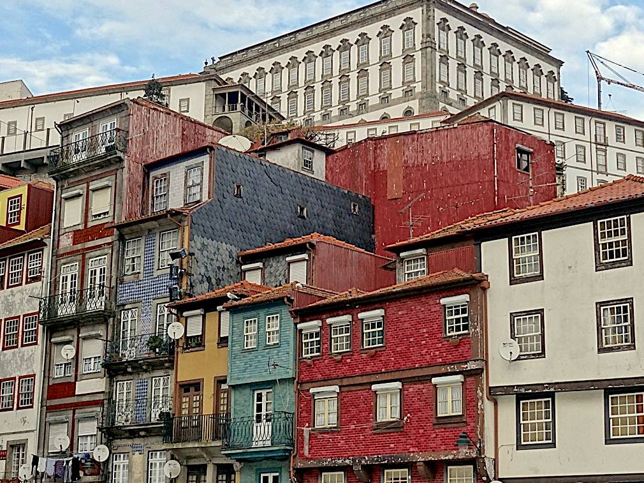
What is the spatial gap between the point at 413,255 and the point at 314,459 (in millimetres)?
8903

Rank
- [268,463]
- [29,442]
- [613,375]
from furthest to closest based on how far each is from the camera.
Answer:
[29,442] > [268,463] > [613,375]

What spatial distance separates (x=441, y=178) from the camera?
60907 millimetres

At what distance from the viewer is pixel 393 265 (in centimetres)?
5508

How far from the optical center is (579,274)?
137ft

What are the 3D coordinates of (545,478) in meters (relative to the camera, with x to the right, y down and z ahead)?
(7.21, 7.65, 40.86)

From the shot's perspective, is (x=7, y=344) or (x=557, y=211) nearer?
(x=557, y=211)

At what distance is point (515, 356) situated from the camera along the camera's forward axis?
42.0 meters

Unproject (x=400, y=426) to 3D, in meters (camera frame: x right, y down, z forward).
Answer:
(2.75, 6.50, 44.43)

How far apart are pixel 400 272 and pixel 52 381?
18.3 meters

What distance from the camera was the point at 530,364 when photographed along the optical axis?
4194 centimetres

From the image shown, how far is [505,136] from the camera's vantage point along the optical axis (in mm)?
60527

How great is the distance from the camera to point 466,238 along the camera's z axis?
4715cm

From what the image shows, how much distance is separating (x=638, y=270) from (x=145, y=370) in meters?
22.6

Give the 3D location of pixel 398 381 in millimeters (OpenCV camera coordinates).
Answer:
(2714, 4976, 45015)

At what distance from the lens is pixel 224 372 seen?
1999 inches

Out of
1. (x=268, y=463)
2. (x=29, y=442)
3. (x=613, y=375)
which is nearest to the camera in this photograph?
(x=613, y=375)

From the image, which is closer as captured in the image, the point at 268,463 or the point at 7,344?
the point at 268,463

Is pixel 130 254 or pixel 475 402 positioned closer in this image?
pixel 475 402

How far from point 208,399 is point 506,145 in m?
19.8

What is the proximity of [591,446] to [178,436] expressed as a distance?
18.0 metres

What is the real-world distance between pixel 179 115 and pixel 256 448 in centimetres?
2055

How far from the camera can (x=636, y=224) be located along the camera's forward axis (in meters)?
40.9
